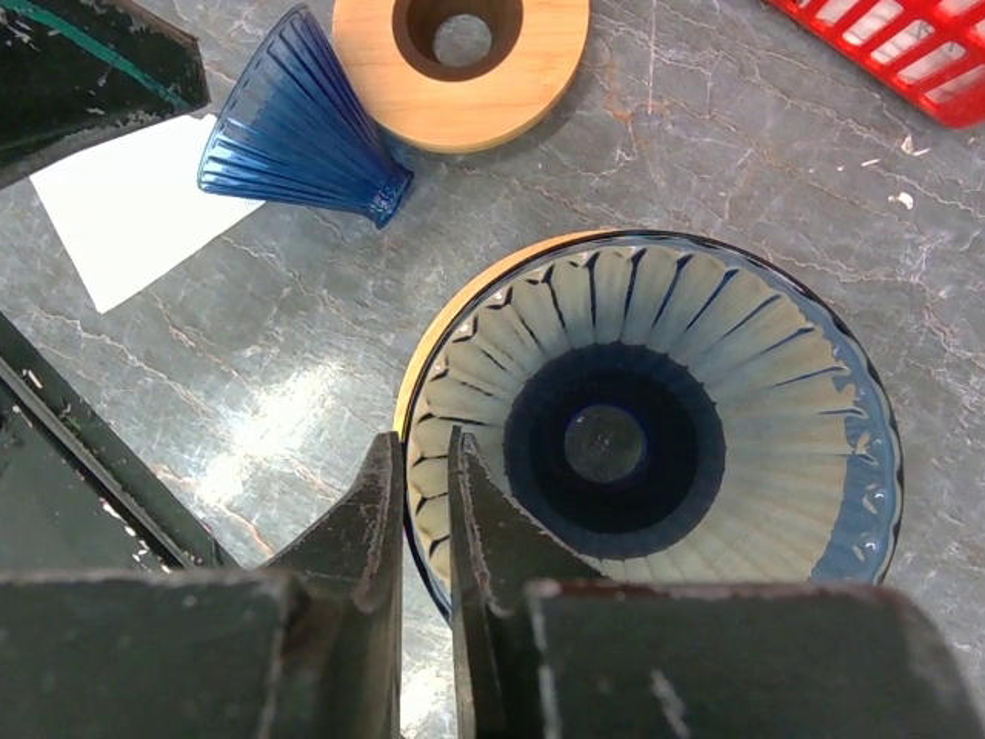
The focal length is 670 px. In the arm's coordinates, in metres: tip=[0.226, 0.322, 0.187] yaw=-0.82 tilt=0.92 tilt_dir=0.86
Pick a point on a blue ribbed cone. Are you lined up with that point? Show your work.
Blue ribbed cone: at (297, 150)
Spot straight below the gripper: (484, 417)
Offset right in the image ≈ -0.076 m
Offset up in the image ≈ 0.119 m
Image right, in the arm's axes = (cos(yaw), sin(yaw)) = (cos(-0.82), sin(-0.82)) = (0.682, -0.731)
Image up, in the arm's axes = (-sin(yaw), cos(yaw)) = (0.731, 0.682)
Move = offset right × image right + offset up × image up = -0.076 × (0.682, -0.731) + 0.119 × (0.731, 0.682) = (0.035, 0.137) m
Target = tip + move = (0.226, 0.322) + (0.035, 0.137) = (0.261, 0.459) m
Distance to move = √(0.035² + 0.137²) = 0.141 m
Lined up (within 0.02 m)? 0.141 ≥ 0.02, so no
